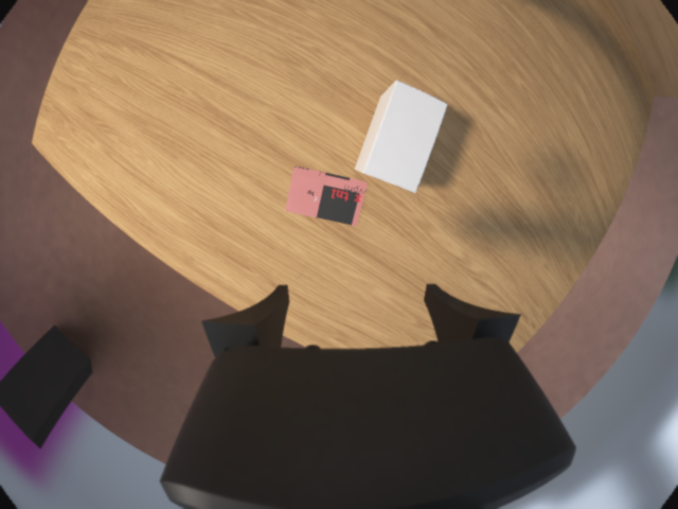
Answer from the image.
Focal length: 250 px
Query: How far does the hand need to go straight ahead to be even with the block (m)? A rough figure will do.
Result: Roughly 0.11 meters.
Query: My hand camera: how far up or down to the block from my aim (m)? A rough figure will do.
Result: Up: 0.08 meters.
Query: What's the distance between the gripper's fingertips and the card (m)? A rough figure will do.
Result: Roughly 0.19 meters.
